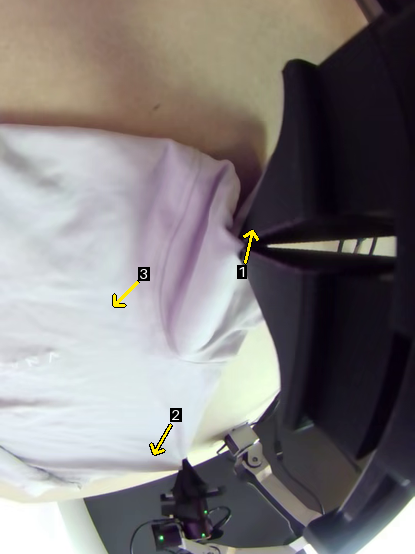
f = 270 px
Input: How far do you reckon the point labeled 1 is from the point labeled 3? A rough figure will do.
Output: 11 centimetres
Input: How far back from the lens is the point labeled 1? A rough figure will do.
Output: 8 centimetres
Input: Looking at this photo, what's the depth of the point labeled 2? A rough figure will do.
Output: 40 centimetres
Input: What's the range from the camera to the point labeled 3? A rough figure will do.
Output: 16 centimetres
